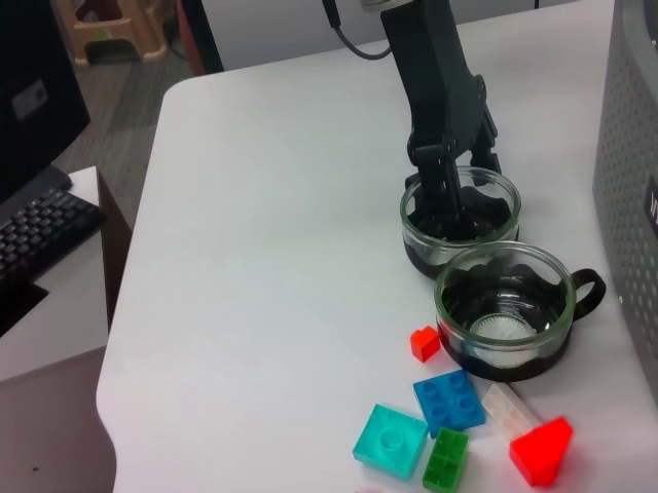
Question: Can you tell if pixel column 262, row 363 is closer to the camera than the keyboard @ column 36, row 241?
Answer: Yes.

